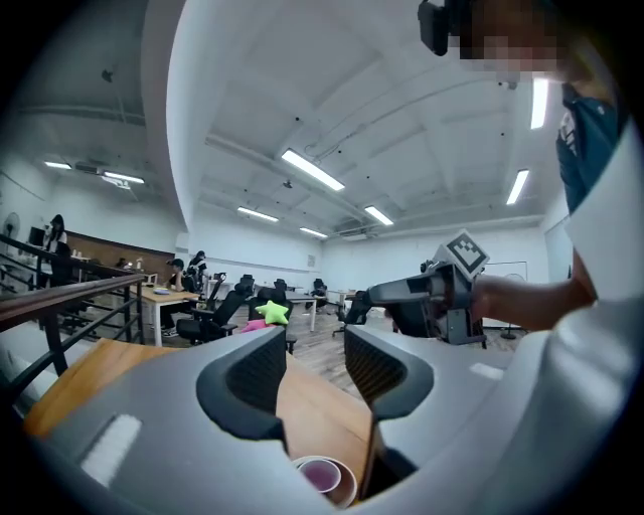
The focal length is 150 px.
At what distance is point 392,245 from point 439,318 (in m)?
5.411

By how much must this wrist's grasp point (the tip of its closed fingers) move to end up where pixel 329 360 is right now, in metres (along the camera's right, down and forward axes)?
(0.157, 1.518, 1.868)

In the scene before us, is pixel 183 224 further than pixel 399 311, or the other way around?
pixel 183 224

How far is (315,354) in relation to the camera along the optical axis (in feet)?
6.999

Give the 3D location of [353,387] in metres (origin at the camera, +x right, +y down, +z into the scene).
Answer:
(0.396, 1.493, 1.353)

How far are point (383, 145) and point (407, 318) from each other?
3.311 meters

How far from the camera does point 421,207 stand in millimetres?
4084

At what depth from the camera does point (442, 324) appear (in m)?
0.155

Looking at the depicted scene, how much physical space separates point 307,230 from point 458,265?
18.530 ft

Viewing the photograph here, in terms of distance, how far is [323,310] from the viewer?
5.473 metres

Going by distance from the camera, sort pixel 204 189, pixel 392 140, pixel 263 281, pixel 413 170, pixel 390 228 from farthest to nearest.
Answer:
pixel 263 281 > pixel 390 228 > pixel 204 189 > pixel 413 170 > pixel 392 140

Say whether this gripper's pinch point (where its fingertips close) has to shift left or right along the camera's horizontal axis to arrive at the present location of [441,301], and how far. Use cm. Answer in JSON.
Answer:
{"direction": "right", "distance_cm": 15.5}

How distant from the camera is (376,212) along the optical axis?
343.2 centimetres

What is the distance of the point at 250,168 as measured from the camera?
3.096m

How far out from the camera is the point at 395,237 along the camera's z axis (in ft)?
16.231

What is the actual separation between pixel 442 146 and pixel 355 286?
4987 millimetres

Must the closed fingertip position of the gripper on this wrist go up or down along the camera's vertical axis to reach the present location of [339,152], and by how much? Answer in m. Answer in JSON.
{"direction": "up", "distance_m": 2.150}

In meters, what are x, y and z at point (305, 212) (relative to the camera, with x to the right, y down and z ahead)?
(-0.473, -1.541, 5.342)

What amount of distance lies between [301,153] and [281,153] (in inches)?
16.06

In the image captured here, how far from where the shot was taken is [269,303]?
5.354 feet

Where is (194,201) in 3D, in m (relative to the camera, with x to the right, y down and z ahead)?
(-3.421, -1.485, 3.369)

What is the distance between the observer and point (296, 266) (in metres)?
6.449

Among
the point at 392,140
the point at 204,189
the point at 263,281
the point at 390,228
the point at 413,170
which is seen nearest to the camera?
the point at 392,140

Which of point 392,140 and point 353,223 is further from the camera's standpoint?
point 353,223

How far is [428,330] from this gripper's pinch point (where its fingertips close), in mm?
182

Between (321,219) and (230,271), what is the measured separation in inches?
152.40

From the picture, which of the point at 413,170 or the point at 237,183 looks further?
the point at 237,183
